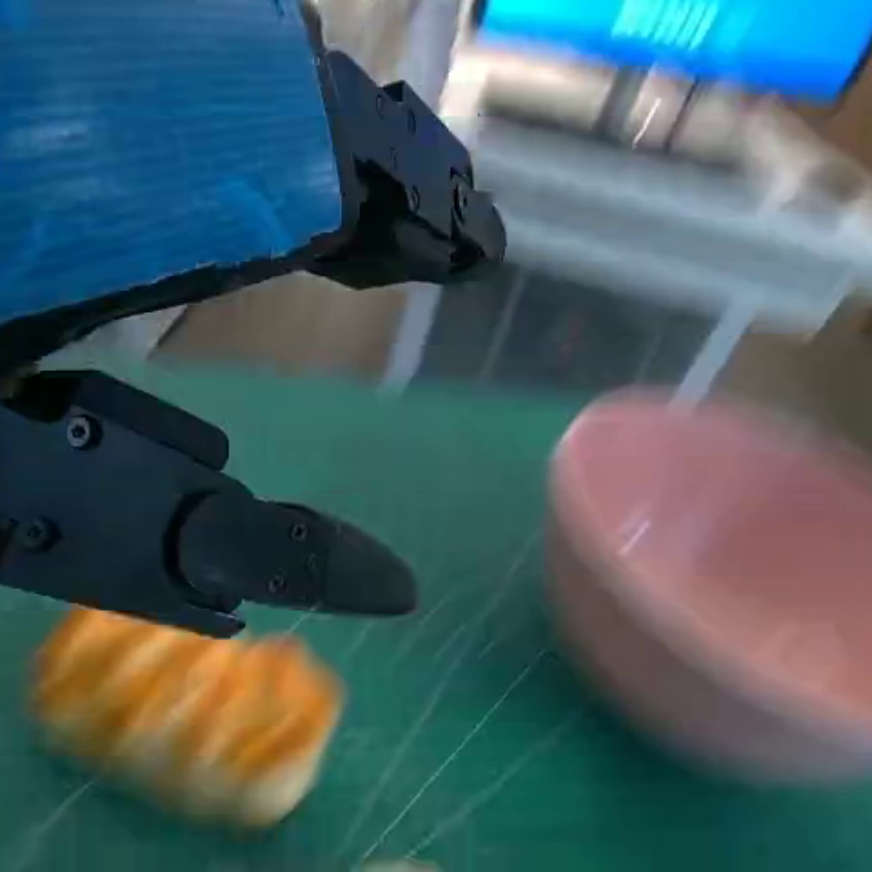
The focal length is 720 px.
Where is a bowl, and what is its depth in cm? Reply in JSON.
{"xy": [747, 576], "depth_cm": 37.8}
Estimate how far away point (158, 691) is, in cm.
24.5
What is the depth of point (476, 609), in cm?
37.0
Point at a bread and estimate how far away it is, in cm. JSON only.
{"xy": [218, 725], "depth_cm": 24.1}
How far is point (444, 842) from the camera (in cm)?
26.9
